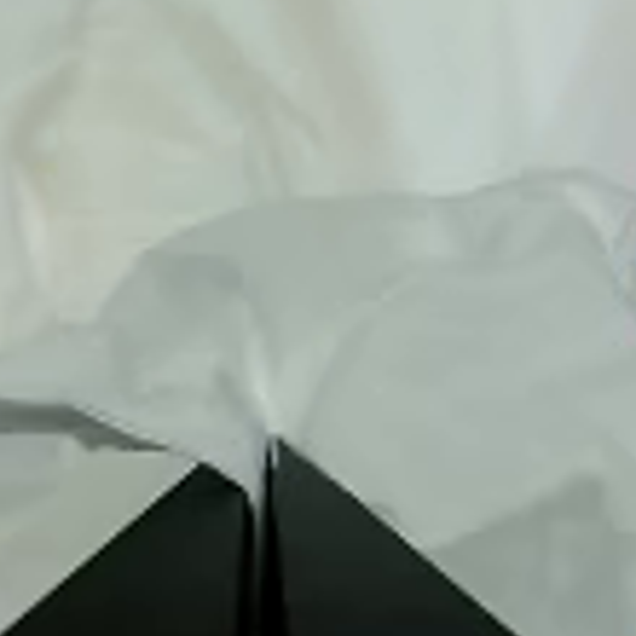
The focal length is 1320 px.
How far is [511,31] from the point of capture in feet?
1.379

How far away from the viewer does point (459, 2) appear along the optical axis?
1.373ft

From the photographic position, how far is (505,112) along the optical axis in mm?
420

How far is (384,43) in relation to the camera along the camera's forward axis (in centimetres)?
41.4

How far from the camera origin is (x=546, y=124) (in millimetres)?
422
